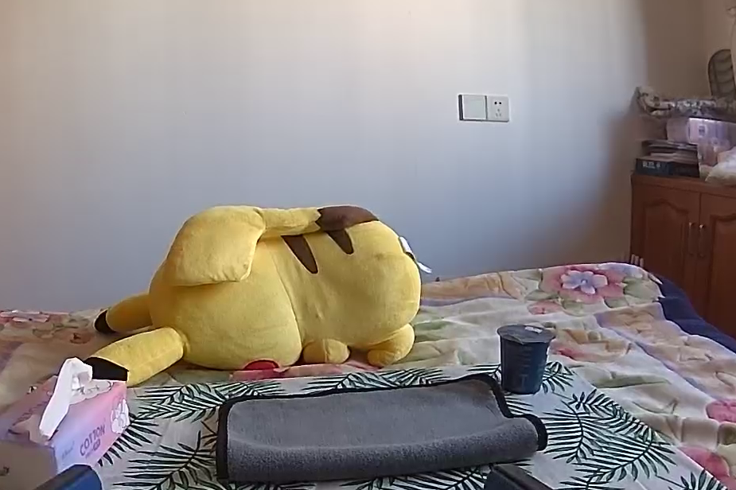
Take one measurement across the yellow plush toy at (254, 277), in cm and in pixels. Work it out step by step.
Physical size ≈ 21.6 cm
Opposite edges: (249, 206), (260, 359)
Size in pixels = √((260 − 249)² + (359 − 206)²) = 153 px
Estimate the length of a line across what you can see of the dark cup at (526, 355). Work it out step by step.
Physical size ≈ 7.9 cm
Opposite edges: (526, 325), (526, 393)
Size in pixels = 393 − 325 = 68 px
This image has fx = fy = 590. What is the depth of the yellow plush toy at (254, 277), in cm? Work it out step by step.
Depth = focal length × physical size ÷ size in pixels = 590 × 21.6 ÷ 153 = 83.3 cm
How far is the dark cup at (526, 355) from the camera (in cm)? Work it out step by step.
Depth = focal length × physical size ÷ size in pixels = 590 × 7.9 ÷ 68 = 68.5 cm
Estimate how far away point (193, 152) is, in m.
1.749
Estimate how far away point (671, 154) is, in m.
1.627
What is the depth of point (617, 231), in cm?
189.3
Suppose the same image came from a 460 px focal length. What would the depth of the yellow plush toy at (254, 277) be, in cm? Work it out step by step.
Depth = focal length × physical size ÷ size in pixels = 460 × 21.6 ÷ 153 = 64.9 cm
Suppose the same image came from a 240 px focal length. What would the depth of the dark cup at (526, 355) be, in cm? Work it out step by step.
Depth = focal length × physical size ÷ size in pixels = 240 × 7.9 ÷ 68 = 27.9 cm
